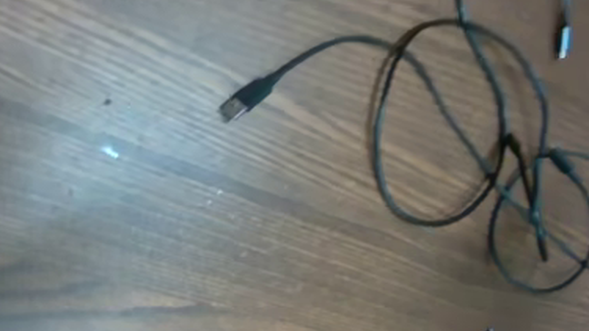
**farther from camera: the surface at <296, 87> or the surface at <478, 185>? Answer in a sentence.**
The more distant is the surface at <478, 185>.

**In this picture, how far from the camera is the surface at <563, 30> (centimetres)? Tell me briefly.**
Depth: 52.2 cm.

**Give me the depth of the surface at <134, 308>. In centimetres, please. Tell me briefly.**
Close to 32.7 cm.

